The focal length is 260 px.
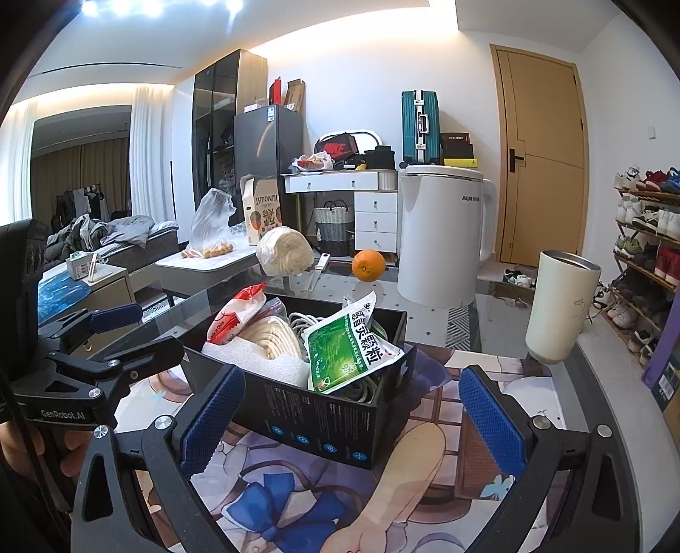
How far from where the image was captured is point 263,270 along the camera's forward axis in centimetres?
59.0

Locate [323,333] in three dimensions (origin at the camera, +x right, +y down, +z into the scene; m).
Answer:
(-0.023, 0.030, 0.202)

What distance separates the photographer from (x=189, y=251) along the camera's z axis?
3.661 feet

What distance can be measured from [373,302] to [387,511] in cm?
15.7

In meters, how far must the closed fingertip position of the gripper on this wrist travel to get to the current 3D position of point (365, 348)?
0.041

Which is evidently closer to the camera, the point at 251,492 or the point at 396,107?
the point at 251,492

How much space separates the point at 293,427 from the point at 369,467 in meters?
0.062

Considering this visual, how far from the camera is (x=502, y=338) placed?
12.33 inches

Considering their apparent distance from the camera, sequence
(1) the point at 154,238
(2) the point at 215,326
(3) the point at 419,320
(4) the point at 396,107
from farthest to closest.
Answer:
(4) the point at 396,107 → (1) the point at 154,238 → (3) the point at 419,320 → (2) the point at 215,326

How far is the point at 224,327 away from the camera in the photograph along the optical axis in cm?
19.2

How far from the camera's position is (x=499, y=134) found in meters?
1.681

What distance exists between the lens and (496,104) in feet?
5.102

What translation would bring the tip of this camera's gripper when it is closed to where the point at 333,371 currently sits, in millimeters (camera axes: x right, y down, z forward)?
(-14, 15, 41)

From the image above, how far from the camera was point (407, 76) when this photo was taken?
1.720m

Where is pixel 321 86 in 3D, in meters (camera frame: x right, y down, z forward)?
(-0.320, -2.107, 2.008)

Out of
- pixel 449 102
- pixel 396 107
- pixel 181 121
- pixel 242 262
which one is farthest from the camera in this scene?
pixel 181 121

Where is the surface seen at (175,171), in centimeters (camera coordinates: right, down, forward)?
(-227.0, -158.1, 250.4)

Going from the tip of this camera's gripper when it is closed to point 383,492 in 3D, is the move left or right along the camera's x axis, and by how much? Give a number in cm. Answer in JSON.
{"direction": "right", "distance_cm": 2.0}

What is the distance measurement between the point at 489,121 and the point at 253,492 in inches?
101.09

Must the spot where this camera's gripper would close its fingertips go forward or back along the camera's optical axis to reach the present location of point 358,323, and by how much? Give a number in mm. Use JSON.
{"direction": "forward", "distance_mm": 58}

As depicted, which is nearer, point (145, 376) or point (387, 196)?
point (145, 376)

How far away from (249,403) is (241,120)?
266.4cm

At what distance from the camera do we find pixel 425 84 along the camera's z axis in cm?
170.6

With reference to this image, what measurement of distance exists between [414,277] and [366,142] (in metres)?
2.151

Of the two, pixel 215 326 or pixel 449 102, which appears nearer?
pixel 215 326

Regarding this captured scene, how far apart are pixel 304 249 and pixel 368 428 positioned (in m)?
0.485

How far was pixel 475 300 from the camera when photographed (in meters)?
0.432
